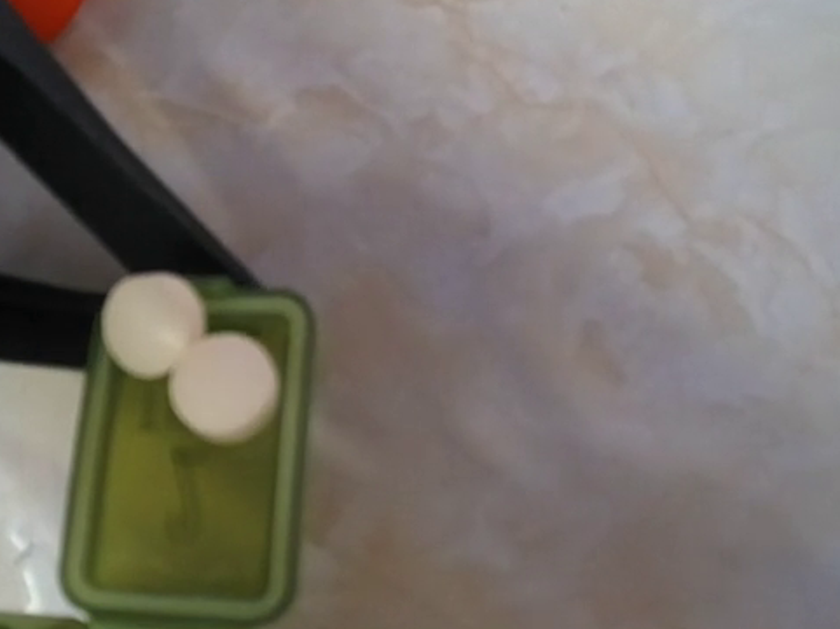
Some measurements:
The camera is separated from the lid @ [182, 523] by 10.0 cm.
In reality, the stray pill @ [152, 322] is 1.3 cm wide.
The distance from the camera to the stray pill @ [152, 322] is 10.3 cm.
